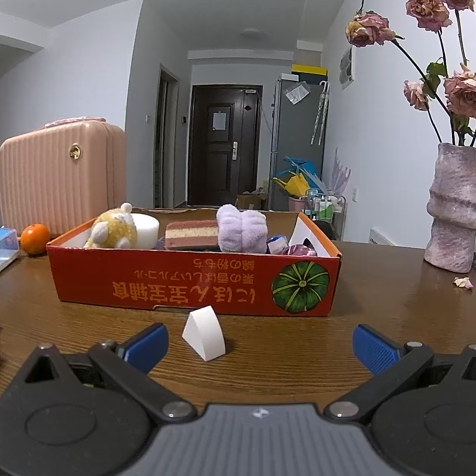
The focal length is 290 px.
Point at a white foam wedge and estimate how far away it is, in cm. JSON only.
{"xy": [204, 333], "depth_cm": 22.1}
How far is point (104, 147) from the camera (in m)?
0.441
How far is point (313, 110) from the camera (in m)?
2.664
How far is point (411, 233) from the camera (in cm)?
103.5
